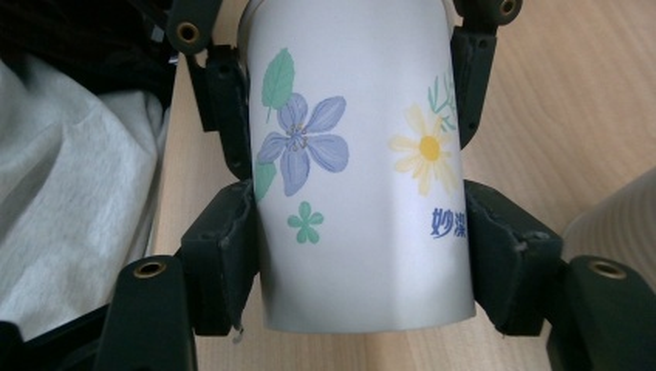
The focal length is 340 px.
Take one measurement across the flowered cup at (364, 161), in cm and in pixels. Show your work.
Actual size ≈ 4.7 cm
Edge pixels: (255, 172), (458, 153)
Size in the image = √((458 - 255)² + (172 - 153)²) = 204 px
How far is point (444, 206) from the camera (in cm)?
7.2
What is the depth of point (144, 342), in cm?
4.9
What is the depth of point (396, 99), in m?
0.068
